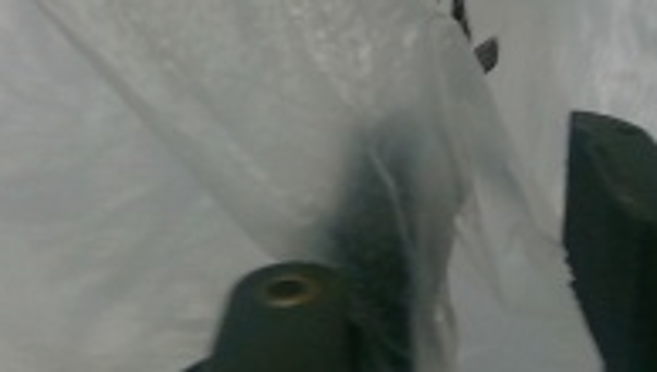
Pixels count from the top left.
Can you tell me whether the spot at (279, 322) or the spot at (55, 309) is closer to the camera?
the spot at (279, 322)

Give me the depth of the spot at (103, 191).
24.9 cm

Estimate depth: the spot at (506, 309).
22.9 cm

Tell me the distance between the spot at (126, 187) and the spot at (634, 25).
17.4 cm

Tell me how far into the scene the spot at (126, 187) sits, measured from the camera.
24.8 cm

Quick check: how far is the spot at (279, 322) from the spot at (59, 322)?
20.3 cm

